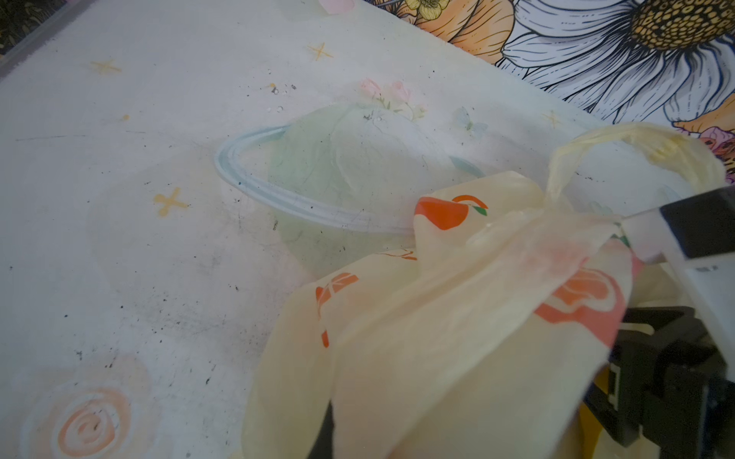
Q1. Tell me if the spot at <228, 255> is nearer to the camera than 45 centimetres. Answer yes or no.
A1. yes

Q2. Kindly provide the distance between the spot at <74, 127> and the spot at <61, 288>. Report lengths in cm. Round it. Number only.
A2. 12

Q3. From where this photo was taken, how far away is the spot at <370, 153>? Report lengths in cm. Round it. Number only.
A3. 26

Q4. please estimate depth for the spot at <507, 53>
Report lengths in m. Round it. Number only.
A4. 0.36

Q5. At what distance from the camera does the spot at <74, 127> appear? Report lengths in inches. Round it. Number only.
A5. 8

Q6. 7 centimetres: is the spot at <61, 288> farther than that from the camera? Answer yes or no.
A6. yes

